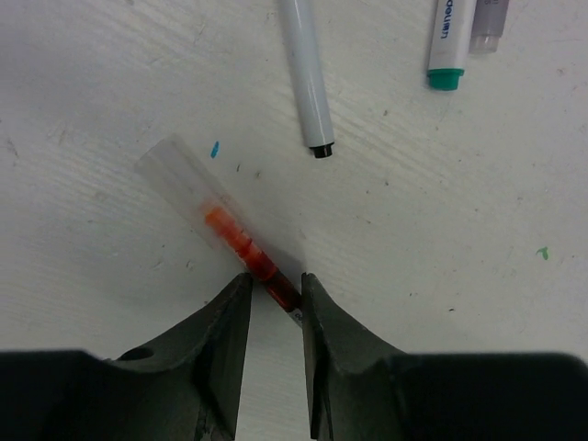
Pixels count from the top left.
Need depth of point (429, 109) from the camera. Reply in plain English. That's 5.6in.
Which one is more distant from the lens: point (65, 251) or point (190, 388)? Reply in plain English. That would be point (65, 251).
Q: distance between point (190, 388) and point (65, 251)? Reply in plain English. Looks like 4.0in.
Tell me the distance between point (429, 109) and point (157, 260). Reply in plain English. Approximately 4.9in.
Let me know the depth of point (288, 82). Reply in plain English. About 5.1in.
